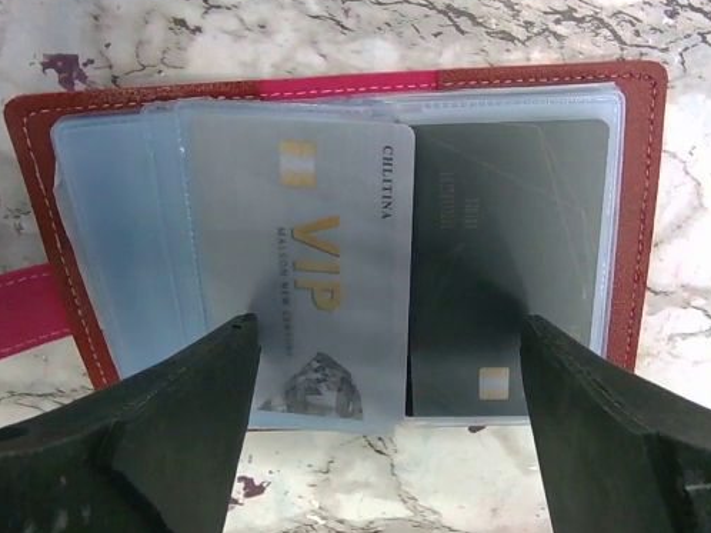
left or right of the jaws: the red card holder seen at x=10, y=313 left
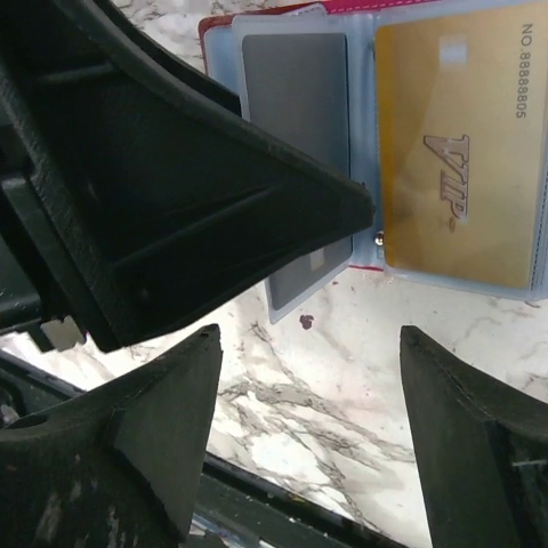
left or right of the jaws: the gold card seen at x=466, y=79 right
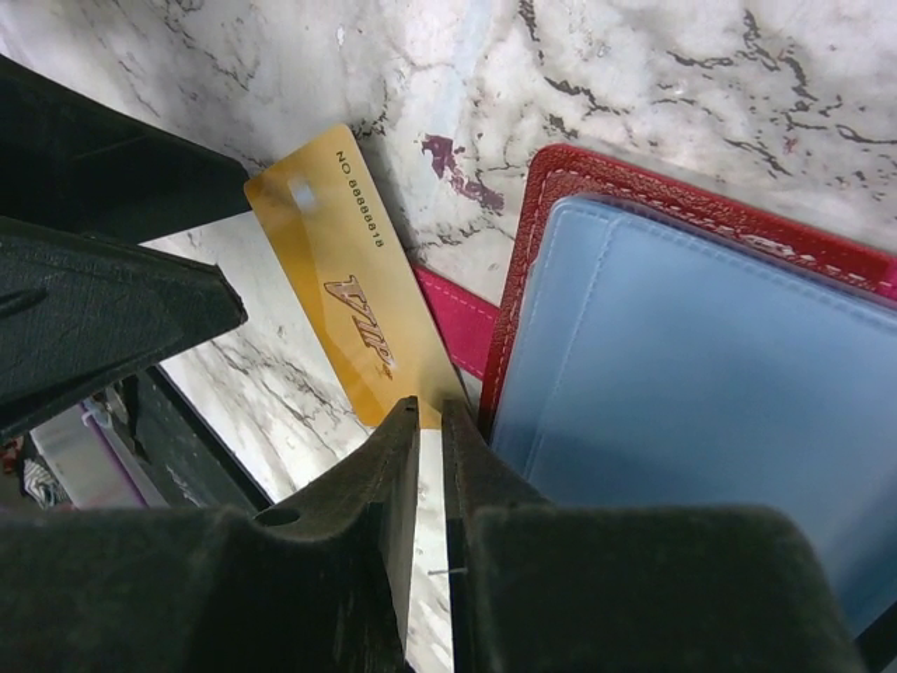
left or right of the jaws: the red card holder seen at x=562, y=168 right
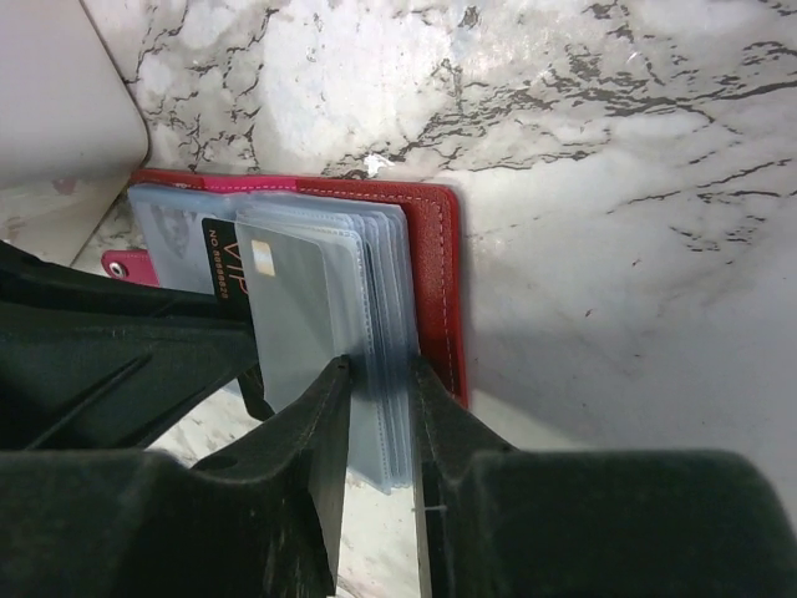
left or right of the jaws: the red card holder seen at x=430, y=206 right
